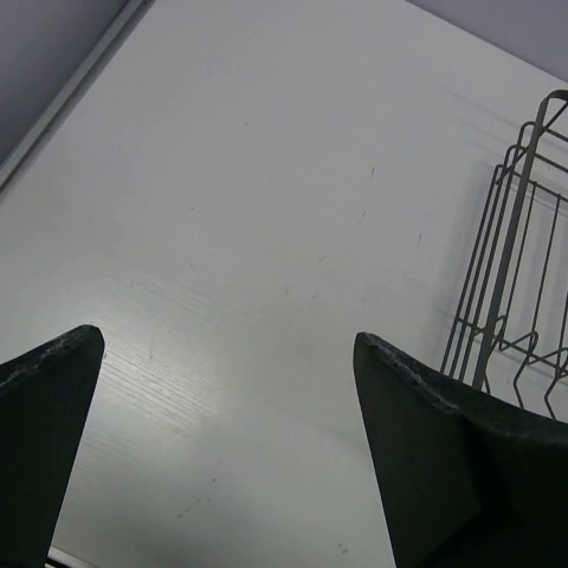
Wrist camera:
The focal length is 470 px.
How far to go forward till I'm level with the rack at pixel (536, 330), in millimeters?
Approx. 179 millimeters.
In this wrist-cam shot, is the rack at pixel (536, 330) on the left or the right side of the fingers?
Right.
